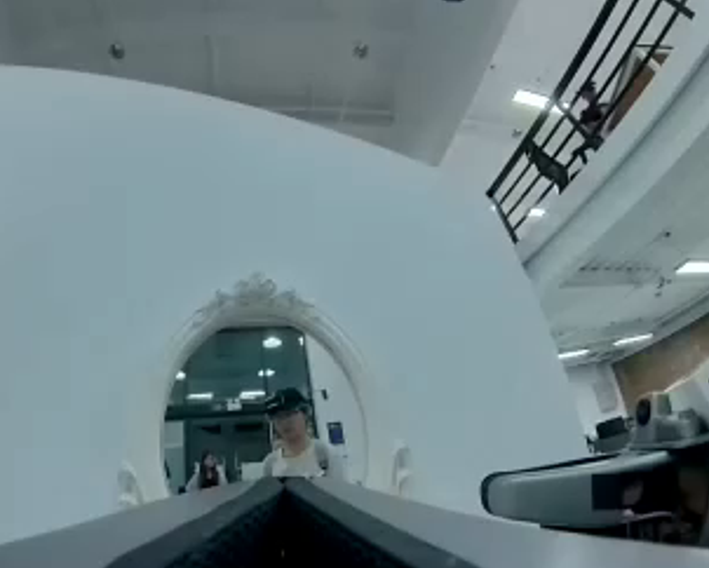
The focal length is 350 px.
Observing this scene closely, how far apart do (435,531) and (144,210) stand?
1100 mm

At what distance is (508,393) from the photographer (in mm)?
942

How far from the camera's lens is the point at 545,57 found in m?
3.995

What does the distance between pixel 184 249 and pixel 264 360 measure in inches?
15.00

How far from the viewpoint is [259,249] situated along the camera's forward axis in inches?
37.48

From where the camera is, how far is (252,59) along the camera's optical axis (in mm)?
3896

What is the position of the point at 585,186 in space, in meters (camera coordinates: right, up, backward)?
(1.915, 0.793, -2.750)

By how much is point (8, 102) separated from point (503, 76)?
5.058 m

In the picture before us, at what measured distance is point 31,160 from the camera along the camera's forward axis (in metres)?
0.910

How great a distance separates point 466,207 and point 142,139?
120.0 cm

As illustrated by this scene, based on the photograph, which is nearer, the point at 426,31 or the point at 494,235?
the point at 494,235

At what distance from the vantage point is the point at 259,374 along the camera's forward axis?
79.9 cm

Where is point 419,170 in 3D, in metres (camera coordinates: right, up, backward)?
(0.252, 0.430, -1.343)

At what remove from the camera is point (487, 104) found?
15.136 feet

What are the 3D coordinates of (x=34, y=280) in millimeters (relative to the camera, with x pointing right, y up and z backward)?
(-858, 19, -717)

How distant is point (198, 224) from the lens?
94.5cm

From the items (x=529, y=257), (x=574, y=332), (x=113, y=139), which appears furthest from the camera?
(x=574, y=332)

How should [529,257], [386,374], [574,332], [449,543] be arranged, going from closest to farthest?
[449,543] → [386,374] → [529,257] → [574,332]

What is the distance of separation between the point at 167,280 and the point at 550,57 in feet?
17.103

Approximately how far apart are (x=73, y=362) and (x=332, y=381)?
633mm

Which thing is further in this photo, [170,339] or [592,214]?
[592,214]

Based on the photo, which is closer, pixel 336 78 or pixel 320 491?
pixel 320 491

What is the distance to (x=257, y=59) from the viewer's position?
12.823ft
